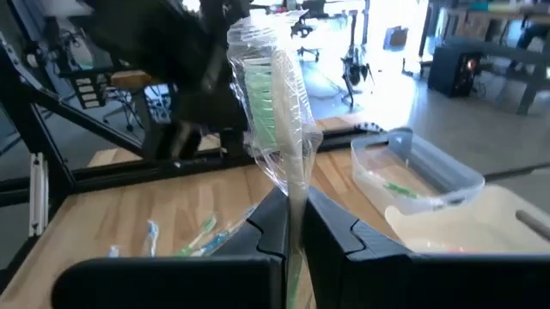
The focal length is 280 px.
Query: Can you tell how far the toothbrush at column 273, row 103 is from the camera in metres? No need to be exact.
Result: ~0.1 m
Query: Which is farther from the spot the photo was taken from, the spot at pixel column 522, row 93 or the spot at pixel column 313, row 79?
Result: The spot at pixel column 313, row 79
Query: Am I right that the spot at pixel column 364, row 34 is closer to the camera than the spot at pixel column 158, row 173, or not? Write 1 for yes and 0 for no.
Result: 0
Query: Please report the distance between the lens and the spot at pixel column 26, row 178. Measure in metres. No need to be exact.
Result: ~0.6 m
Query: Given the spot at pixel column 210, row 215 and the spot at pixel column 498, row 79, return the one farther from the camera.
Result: The spot at pixel column 498, row 79
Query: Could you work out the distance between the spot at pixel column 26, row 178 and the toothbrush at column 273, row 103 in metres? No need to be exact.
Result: ~0.7 m
